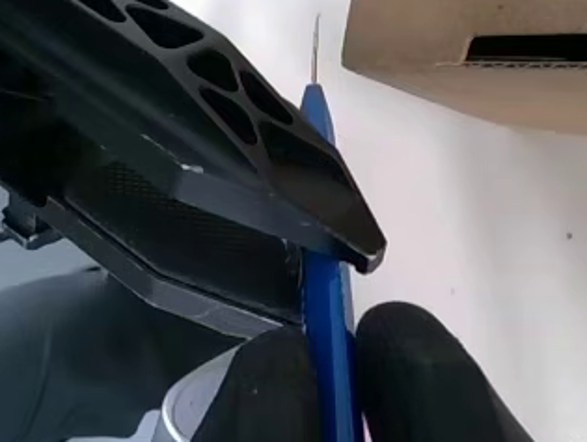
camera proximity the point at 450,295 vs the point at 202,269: point at 202,269
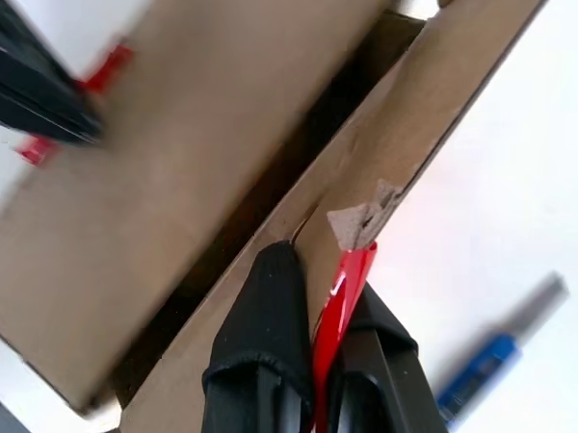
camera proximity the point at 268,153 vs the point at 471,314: point at 268,153
